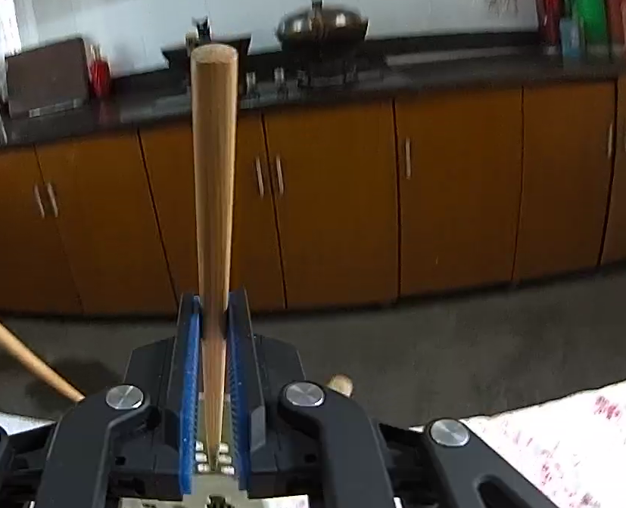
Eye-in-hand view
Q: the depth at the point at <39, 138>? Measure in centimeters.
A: 128.0 cm
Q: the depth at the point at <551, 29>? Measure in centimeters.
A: 152.0 cm
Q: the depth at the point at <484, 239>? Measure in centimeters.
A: 146.6 cm
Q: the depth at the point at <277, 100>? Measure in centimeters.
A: 125.0 cm
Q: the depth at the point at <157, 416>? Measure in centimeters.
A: 7.8 cm
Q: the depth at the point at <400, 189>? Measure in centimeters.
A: 137.7 cm
